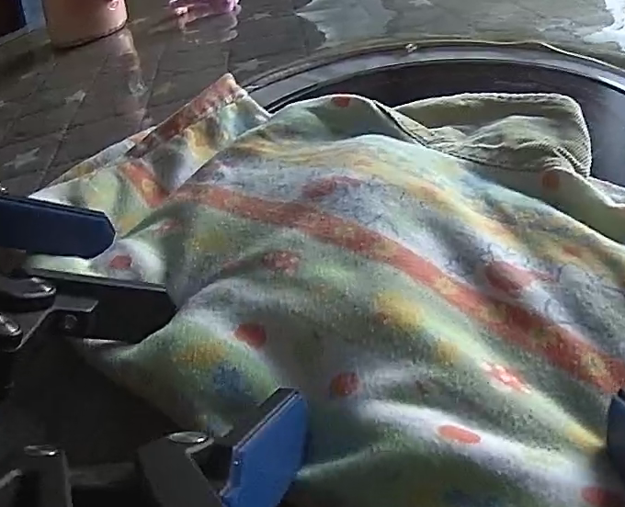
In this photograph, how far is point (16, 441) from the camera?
19.3 centimetres

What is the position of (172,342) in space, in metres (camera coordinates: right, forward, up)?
(-0.040, 0.189, -0.025)

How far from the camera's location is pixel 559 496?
0.123 meters

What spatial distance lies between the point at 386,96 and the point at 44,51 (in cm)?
41.3

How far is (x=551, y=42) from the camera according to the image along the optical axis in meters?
0.411

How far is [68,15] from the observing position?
592mm

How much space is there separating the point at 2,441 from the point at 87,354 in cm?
4.2

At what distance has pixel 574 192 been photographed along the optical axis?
22.3 cm

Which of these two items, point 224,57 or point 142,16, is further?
point 142,16

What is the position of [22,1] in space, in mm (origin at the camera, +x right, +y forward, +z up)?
(-2074, 4189, 1679)

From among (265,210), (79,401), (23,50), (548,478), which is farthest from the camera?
(23,50)

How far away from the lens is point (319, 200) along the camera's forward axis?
0.230 meters

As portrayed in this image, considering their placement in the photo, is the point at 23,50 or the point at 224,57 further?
the point at 23,50

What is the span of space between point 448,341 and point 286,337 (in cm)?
4.4

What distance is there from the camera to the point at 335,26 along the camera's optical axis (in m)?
0.500

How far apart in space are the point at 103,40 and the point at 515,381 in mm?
558

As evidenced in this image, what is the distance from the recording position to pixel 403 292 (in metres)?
0.184

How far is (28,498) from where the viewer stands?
3.20 inches

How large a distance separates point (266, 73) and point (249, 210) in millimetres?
219

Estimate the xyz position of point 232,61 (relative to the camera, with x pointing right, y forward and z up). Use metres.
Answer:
(-0.060, 0.468, 0.133)

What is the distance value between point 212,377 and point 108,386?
4.8 centimetres

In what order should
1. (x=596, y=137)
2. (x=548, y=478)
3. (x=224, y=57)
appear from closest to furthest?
(x=548, y=478)
(x=596, y=137)
(x=224, y=57)

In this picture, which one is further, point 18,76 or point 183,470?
point 18,76
